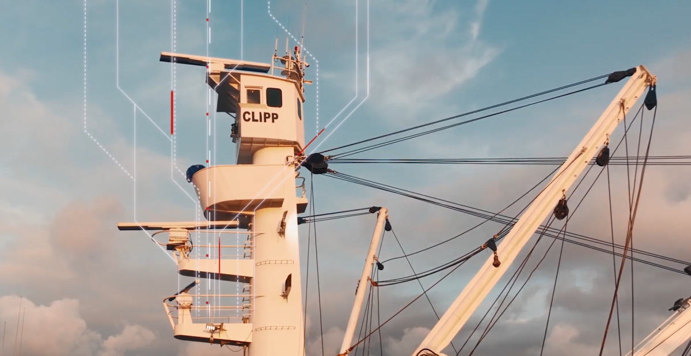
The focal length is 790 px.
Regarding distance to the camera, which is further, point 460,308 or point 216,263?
point 216,263

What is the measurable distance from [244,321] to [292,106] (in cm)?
974

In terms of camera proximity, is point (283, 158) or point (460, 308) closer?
point (460, 308)

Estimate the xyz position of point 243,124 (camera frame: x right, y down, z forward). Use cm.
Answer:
(-450, -235, 3466)

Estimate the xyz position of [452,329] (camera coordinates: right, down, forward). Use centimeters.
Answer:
(379, 536, 2789)

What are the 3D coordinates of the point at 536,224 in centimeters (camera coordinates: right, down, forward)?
(713, 175, 2941)

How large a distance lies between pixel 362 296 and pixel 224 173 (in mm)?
8200

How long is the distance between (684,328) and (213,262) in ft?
63.3

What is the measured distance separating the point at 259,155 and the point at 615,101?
15257mm

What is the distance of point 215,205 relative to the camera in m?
34.5

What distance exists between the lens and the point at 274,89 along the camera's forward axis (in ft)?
116

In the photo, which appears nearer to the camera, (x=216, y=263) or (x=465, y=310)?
(x=465, y=310)

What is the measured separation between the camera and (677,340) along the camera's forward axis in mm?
29969

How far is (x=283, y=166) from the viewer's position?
3453 cm

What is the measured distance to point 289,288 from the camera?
108 feet

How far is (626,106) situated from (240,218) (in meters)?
17.1

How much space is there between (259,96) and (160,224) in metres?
7.26

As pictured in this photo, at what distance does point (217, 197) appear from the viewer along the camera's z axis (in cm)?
3422

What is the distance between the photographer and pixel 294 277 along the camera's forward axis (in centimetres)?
3372

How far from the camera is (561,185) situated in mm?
29734

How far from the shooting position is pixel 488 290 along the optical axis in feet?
93.8
